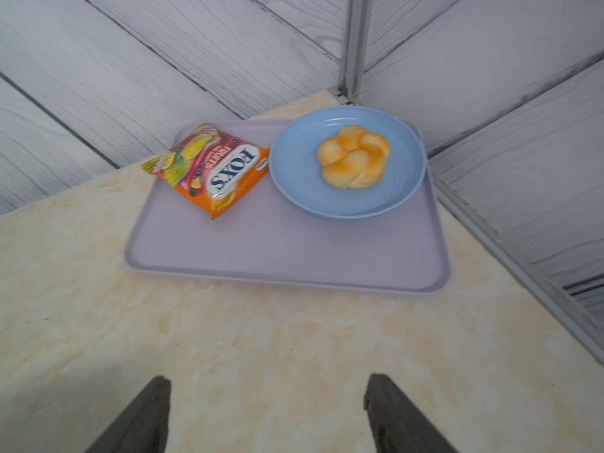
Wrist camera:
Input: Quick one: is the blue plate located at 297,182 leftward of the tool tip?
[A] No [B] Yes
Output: A
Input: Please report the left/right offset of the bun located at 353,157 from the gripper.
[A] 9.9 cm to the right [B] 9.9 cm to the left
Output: A
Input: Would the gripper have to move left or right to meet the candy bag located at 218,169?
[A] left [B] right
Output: A
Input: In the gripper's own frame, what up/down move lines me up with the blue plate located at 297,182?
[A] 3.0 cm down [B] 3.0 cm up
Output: A
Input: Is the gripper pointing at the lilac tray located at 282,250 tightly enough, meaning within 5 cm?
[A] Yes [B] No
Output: B
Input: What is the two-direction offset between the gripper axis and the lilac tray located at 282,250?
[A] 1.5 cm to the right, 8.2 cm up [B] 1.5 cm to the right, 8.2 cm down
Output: B
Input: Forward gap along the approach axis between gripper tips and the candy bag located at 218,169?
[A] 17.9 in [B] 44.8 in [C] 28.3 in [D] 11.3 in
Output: D
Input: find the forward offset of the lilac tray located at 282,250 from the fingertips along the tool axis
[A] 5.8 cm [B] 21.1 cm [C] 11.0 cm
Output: B
